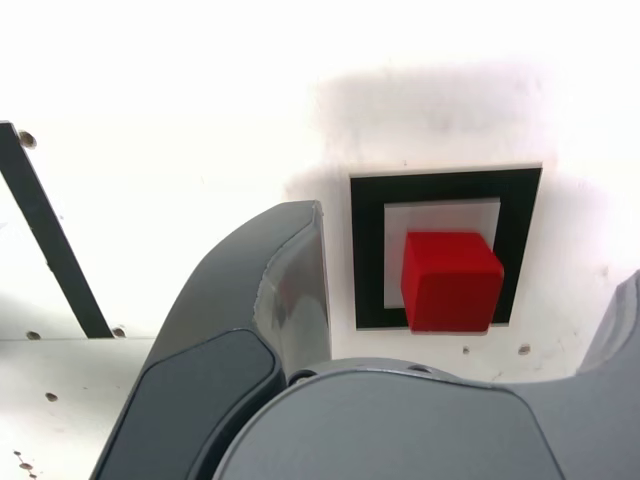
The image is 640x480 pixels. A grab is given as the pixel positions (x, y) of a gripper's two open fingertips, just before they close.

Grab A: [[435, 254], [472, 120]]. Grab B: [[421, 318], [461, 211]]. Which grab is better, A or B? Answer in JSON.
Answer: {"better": "B", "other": "finger_hits_object"}

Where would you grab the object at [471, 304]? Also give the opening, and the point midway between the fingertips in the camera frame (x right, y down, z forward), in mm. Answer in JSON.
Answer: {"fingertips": [[387, 296], [495, 230]], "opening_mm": 69, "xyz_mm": [67, 14, 216]}

